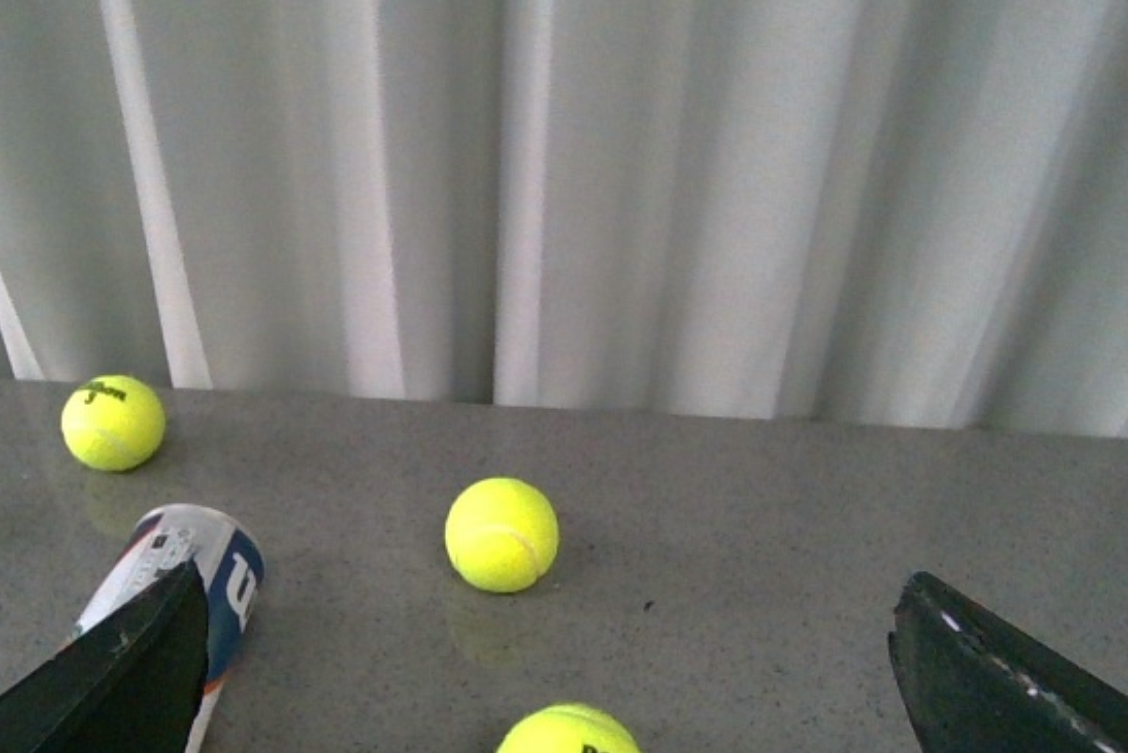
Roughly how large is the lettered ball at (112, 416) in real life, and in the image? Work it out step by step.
Real span ≈ 6.8 cm
Endpoints: (112, 376), (112, 471)
Span in the image = 471 − 376 = 95 px
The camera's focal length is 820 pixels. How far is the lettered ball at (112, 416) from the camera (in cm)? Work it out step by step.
Distance from the camera = focal length × real span ÷ span in the image = 820 × 6.8 ÷ 95 = 58.7 cm
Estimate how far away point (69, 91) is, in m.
0.62
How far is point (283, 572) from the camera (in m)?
0.52
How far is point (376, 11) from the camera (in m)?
0.53
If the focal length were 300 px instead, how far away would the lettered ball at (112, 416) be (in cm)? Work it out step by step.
Distance from the camera = focal length × real span ÷ span in the image = 300 × 6.8 ÷ 95 = 21.5 cm
